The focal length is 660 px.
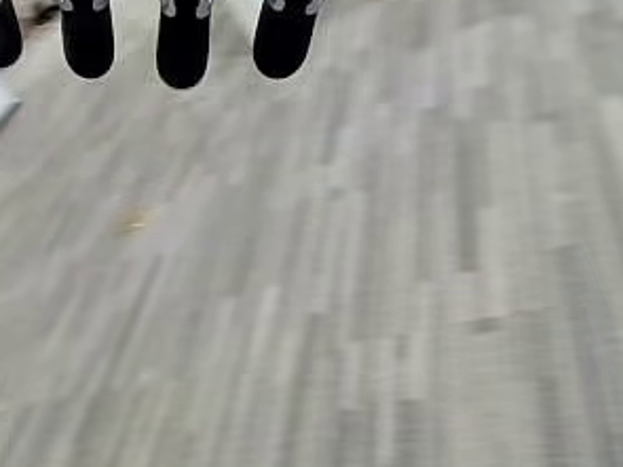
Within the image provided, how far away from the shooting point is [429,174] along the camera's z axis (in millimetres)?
1361

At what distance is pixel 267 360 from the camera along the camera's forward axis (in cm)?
118.0

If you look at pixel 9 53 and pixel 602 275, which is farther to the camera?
pixel 602 275

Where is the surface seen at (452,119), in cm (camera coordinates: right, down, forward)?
(27.5, -23.4, 146.6)

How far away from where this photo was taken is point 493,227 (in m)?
1.18

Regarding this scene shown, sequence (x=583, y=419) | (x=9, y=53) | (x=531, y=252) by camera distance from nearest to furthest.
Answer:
(x=9, y=53) < (x=583, y=419) < (x=531, y=252)

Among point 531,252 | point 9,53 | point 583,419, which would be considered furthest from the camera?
point 531,252

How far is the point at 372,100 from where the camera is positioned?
1.69 meters

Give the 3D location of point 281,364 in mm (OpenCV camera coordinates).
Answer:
(-52, 223, 1155)

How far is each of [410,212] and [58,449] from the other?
826mm

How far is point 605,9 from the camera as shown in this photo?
1.50m

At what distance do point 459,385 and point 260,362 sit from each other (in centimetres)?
34.6

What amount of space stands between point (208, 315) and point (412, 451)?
550 millimetres

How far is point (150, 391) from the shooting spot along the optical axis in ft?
4.12

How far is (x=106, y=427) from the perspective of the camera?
1.23 metres

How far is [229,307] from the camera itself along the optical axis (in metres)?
1.34

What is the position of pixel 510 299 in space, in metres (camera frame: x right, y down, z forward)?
(0.274, 0.094, 1.056)

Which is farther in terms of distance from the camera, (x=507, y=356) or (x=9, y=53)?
(x=507, y=356)

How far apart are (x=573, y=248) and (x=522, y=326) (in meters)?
0.15

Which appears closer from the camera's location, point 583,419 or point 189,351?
point 583,419

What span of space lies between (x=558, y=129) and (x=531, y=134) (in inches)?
1.71

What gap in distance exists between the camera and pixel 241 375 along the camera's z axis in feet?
3.87

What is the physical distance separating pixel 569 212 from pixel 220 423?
2.083 ft
